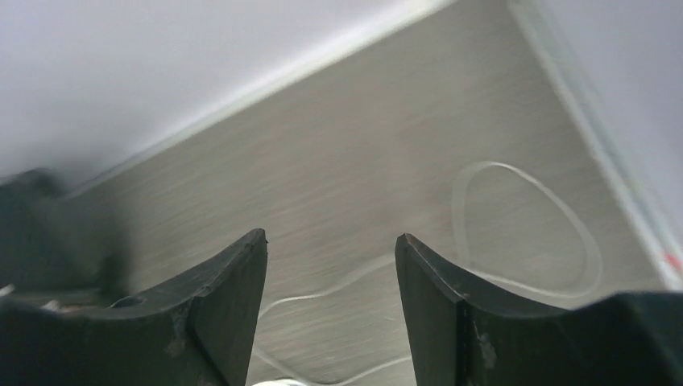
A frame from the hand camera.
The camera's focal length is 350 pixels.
How far from the camera would you say the spot at (320, 214) is? Measure in inches. A rough figure will do.
=> approx. 20 inches
How far from the camera would you say the spot at (39, 21) is? Measure in inches. A rough figure will do.
=> approx. 16 inches
How far from the camera would you say the spot at (662, 231) is? Measure in inches. A rough figure will do.
=> approx. 14 inches
How far from the camera would you say the spot at (663, 95) is? Measure in inches. A rough figure will do.
=> approx. 14 inches
How far from the camera would you say the spot at (366, 149) is? Measure in inches. A rough figure will do.
=> approx. 19 inches
How far from the camera would you say the spot at (427, 252) is? Measure in inches. A rough figure will do.
=> approx. 4 inches
Work out how far the spot at (663, 95) is from the spot at (427, 252). Measure in inches. A rough figure will do.
=> approx. 16 inches
